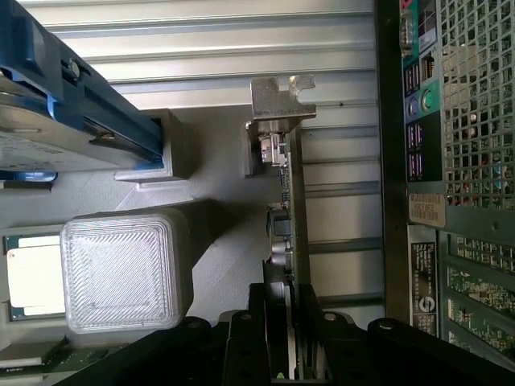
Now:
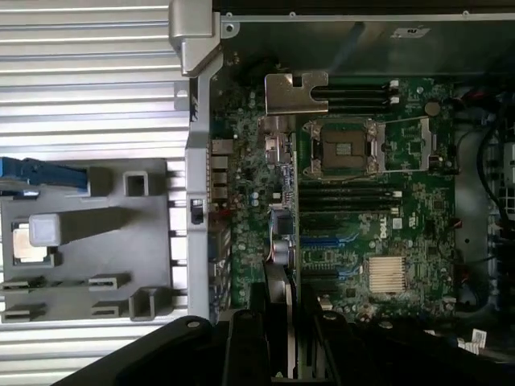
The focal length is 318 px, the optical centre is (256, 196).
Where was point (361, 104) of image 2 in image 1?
out of view
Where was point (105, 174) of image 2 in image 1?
[187, 136]
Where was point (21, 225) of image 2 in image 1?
[24, 241]
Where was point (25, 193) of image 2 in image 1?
[29, 176]
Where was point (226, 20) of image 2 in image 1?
out of view
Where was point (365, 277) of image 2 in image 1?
out of view
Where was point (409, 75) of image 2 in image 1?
out of view
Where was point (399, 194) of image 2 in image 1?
out of view
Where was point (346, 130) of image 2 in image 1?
out of view
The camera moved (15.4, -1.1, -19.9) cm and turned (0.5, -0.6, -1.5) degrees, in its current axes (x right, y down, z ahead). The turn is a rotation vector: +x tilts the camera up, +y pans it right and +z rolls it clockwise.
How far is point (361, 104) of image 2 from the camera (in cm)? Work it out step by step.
Same point in image 1: out of view, so can't triangulate
Depth by eye: about 39.3 cm
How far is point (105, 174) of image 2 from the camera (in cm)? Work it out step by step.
Same point in image 1: (187, 136)
Lens distortion: small
Without the rotation = (187, 136) rotated by (-0.5, 0.6, 1.5) degrees = (192, 137)
Disparity in x = 192 - 105 = 87 px
Pixels from centre = 192 - 256 = -64 px
Depth = (focal length * move right - pixels from centre * move ahead) / disparity = (318 * 15.4 - (-64) * (-19.9)) / 87 = (4897.2 - 1273.6) / 87 = 3623.6 / 87 = 41.7 cm
